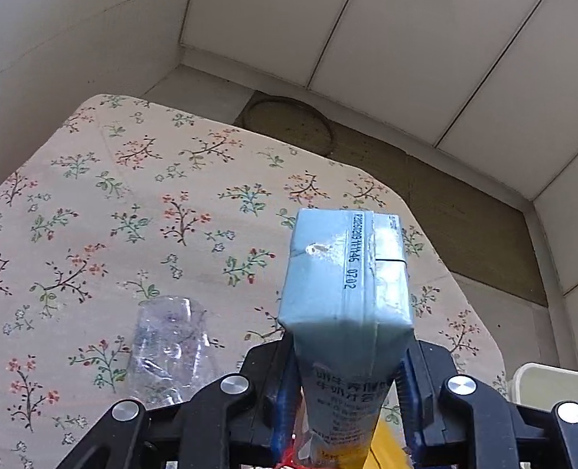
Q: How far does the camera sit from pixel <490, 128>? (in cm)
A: 88.8 centimetres from the camera.
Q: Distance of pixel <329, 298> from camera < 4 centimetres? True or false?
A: False
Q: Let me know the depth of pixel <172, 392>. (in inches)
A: Roughly 9.9 inches from the viewpoint.
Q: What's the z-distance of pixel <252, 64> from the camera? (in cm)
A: That's 93.9 centimetres.
